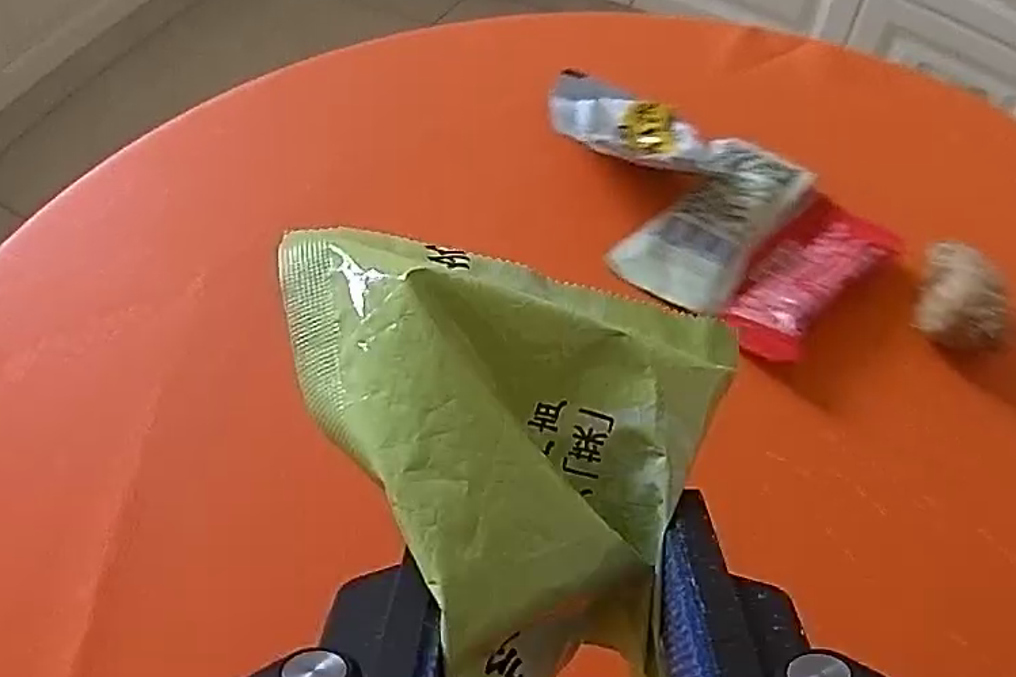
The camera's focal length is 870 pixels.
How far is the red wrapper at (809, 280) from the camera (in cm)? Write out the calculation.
Physical span ≈ 2.6 cm
Opposite edges: (772, 244), (831, 302)
Apparent span = sqrt((831 - 772)^2 + (302 - 244)^2) = 83 px
Distance = focal length * physical span / apparent span = 870 * 2.6 / 83 = 27.3 cm
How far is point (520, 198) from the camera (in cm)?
27.4
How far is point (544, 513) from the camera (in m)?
0.097
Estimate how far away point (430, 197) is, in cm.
26.9
